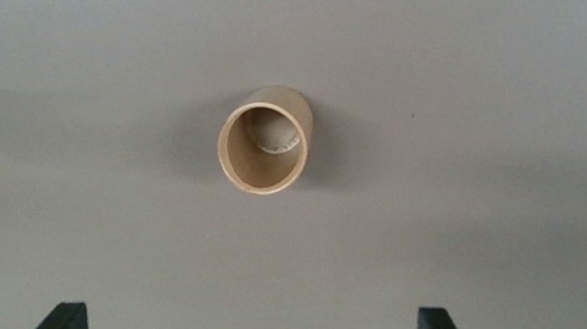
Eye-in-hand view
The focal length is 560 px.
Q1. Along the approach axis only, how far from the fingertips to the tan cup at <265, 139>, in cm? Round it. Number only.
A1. 44

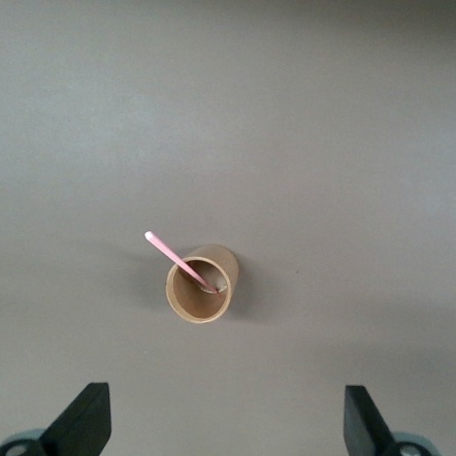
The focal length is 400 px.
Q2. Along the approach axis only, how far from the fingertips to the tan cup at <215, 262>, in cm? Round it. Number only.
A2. 35

